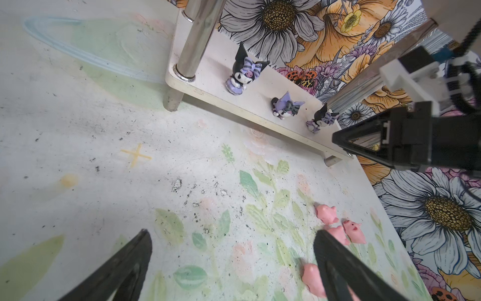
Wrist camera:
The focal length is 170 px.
offset from gripper axis to the lavender toy @ (246,69) (inches) = 0.8 right; 2.8 up
jaw tip to the pink pig @ (326,212) distance (inches) = 12.6
fingertip approach offset of the faint yellow cross (inches) = 4.7
the lavender toy @ (246,69) forward separation from the fingertips along the gripper's axis (inches) = 7.4
the faint yellow cross side relative to gripper (left/right) = left
